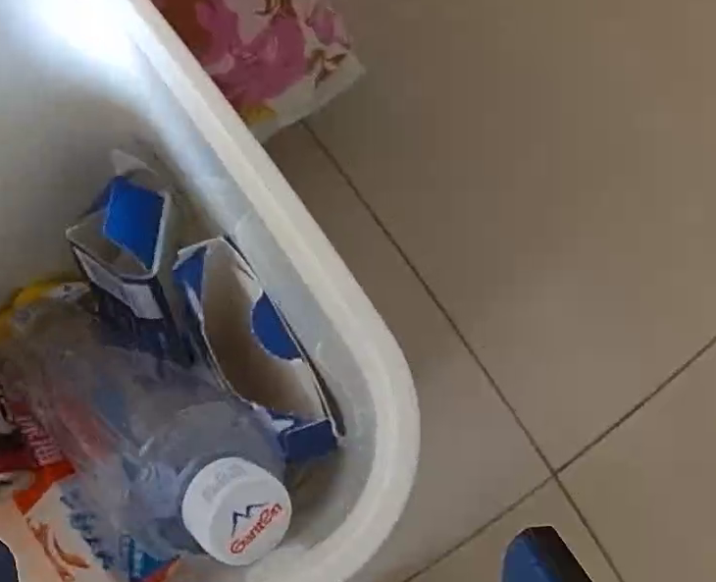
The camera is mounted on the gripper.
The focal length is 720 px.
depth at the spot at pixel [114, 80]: 10.2 inches
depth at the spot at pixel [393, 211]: 18.5 inches
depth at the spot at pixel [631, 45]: 20.3 inches
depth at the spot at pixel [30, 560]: 14.0 inches
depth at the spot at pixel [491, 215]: 18.6 inches
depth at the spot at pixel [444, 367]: 17.6 inches
